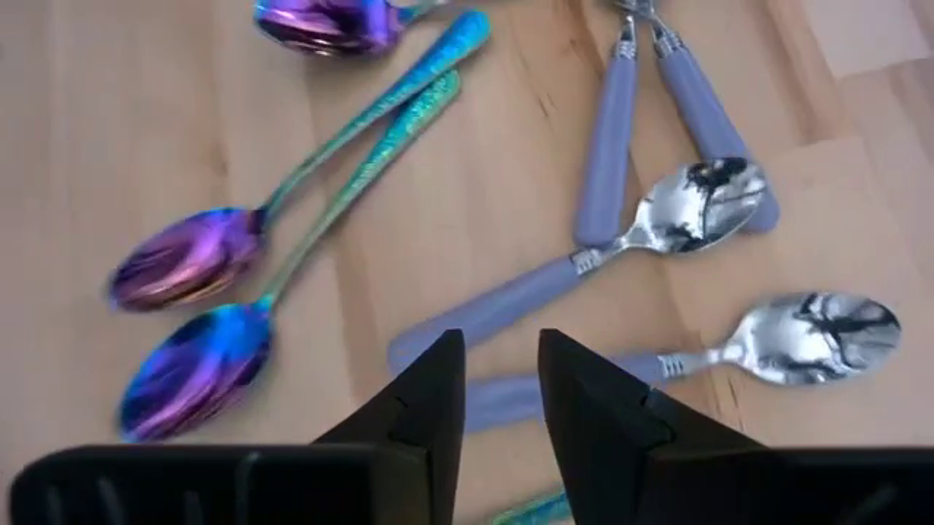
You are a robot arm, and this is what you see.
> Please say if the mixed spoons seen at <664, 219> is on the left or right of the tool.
Right.
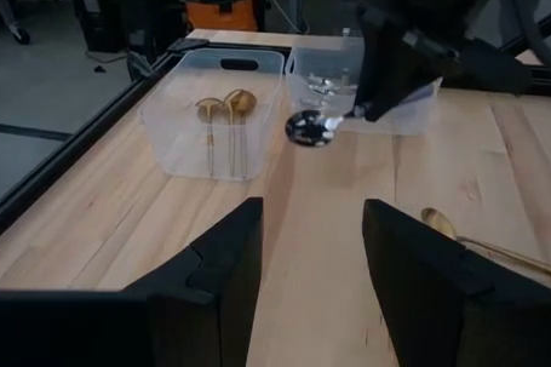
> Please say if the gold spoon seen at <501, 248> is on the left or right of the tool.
Right.
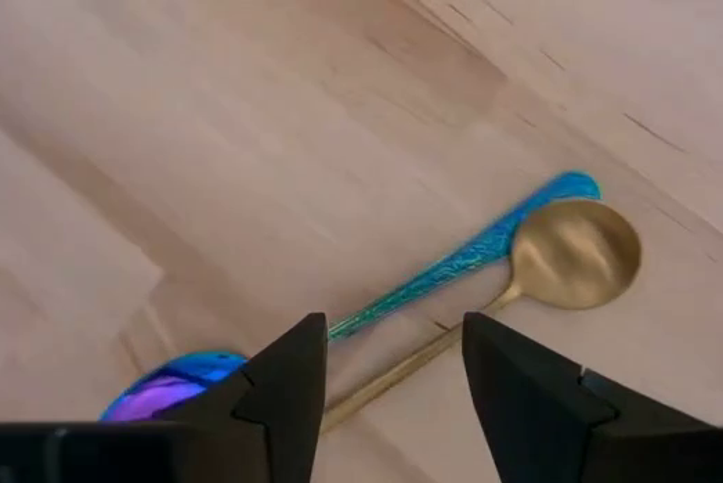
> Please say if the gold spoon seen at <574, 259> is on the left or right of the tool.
Right.
